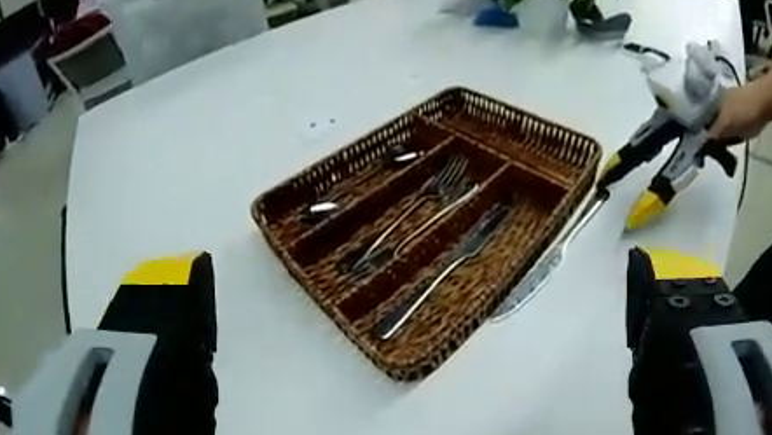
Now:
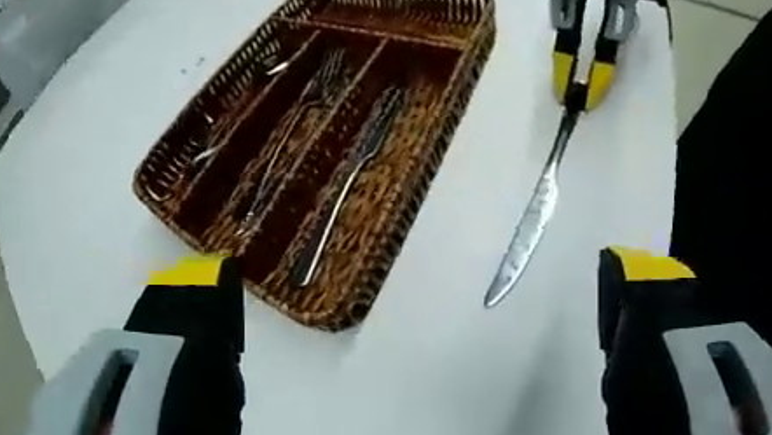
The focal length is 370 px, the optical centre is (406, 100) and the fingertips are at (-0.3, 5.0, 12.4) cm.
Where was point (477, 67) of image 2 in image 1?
[574, 205]
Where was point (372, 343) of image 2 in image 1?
[429, 398]
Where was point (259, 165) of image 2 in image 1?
[372, 232]
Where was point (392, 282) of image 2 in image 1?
[458, 355]
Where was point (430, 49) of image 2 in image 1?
[542, 182]
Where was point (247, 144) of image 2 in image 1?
[366, 212]
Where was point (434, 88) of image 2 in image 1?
[535, 214]
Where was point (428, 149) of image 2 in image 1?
[521, 264]
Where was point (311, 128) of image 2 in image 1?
[425, 217]
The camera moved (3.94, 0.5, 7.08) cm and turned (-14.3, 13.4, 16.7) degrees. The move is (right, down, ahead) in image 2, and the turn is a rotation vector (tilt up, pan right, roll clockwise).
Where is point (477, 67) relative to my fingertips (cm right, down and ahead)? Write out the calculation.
Same point in image 1: (574, 205)
Lens distortion: too large to triangulate
Depth ≈ 34.8 cm
Right of the camera = (x − centre x) × depth ÷ focal length = (477 − 406) × 34.8 ÷ 370 = 6.7 cm
Down from the camera = (y − centre y) × depth ÷ focal length = (67 − 100) × 34.8 ÷ 370 = -3.1 cm
From the fingertips = (right, down, depth) − fingertips = (6.7, -3.1, 34.8) − (-0.3, 5.0, 12.4) = (7.0, -8.1, 22.4) cm
Between the fingers? no
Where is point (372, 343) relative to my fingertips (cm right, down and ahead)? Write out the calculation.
Same point in image 1: (429, 398)
Lens distortion: too large to triangulate
Depth ≈ 21.3 cm
Right of the camera ≈ -2.3 cm
Down from the camera ≈ 16.7 cm
From the fingertips = (right, down, depth) − fingertips = (-2.3, 16.7, 21.3) − (-0.3, 5.0, 12.4) = (-2.0, 11.7, 8.9) cm
Between the fingers? no
